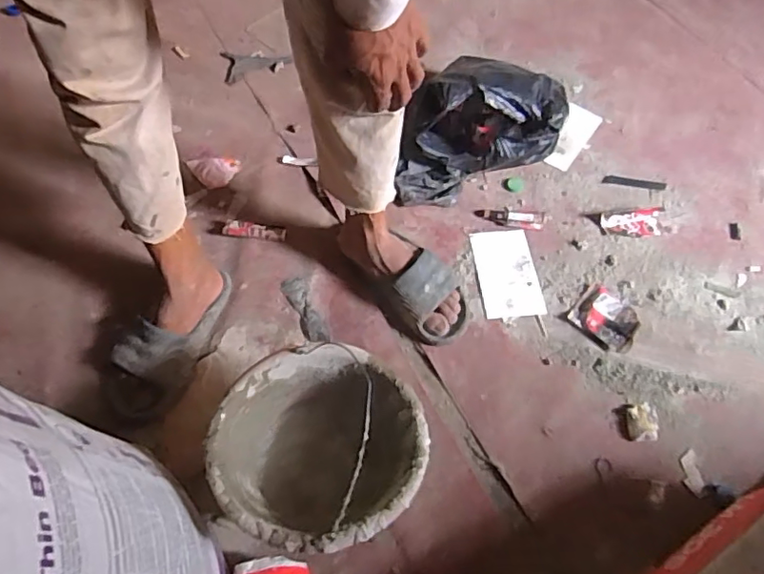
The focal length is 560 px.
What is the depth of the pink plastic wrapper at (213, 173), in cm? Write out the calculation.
Edge pixels: (186, 165), (241, 165)
Actual size ≈ 10.9 cm
Size in the image = 241 - 186 = 55 px
Distance from the camera = focal length · actual size / size in the image = 560 · 10.9 / 55 = 111.0 cm
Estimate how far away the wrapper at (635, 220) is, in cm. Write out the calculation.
Edge pixels: (599, 226), (659, 220)
Actual size ≈ 11.2 cm
Size in the image = √((659 - 599)² + (226 - 220)²) = 60 px
Distance from the camera = focal length · actual size / size in the image = 560 · 11.2 / 60 = 104.5 cm
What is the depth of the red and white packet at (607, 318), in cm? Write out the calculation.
Edge pixels: (579, 298), (634, 338)
Actual size ≈ 11.3 cm
Size in the image = √((634 - 579)² + (338 - 298)²) = 68 px
Distance from the camera = focal length · actual size / size in the image = 560 · 11.3 / 68 = 93.1 cm
